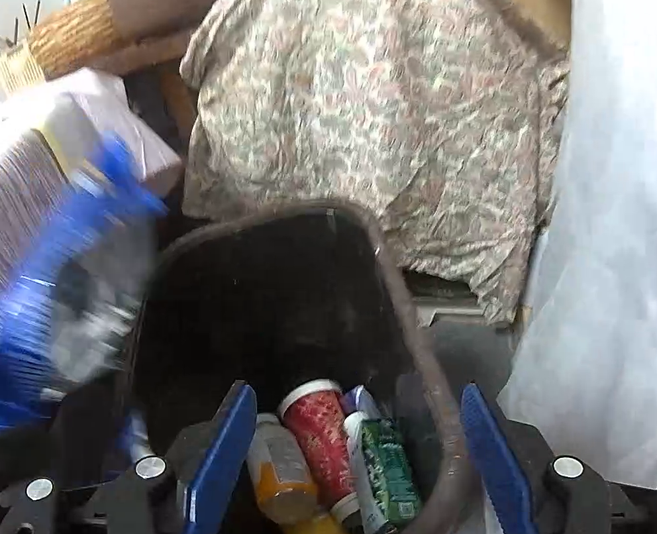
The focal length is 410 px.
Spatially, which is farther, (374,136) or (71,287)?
(374,136)

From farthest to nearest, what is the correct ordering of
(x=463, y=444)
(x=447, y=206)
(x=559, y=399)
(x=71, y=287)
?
(x=447, y=206)
(x=559, y=399)
(x=463, y=444)
(x=71, y=287)

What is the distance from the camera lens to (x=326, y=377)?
19.47 inches

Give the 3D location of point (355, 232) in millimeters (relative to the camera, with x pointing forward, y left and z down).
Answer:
(347, -23, -29)

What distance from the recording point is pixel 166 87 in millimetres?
621

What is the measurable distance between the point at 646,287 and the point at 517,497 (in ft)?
0.578

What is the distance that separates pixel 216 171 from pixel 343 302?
393 mm

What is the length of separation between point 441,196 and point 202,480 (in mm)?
608

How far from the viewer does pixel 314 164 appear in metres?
0.641

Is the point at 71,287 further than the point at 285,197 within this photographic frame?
No

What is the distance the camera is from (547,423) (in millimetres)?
297

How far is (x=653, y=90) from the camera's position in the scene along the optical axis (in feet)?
0.473

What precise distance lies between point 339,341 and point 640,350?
0.325 m

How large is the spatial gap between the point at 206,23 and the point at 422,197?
0.427m

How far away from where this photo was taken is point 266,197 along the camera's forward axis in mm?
680

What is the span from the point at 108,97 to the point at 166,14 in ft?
0.986

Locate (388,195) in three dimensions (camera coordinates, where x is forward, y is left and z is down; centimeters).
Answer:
(60.0, -8.9, -10.7)

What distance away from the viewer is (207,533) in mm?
67

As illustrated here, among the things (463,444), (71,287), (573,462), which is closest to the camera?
(573,462)

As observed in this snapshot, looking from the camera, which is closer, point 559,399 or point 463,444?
point 463,444

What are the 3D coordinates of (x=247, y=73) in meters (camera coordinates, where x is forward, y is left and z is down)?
(0.549, 0.124, -0.287)

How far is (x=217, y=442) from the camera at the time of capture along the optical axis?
85 millimetres

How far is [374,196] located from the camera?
2.006 feet
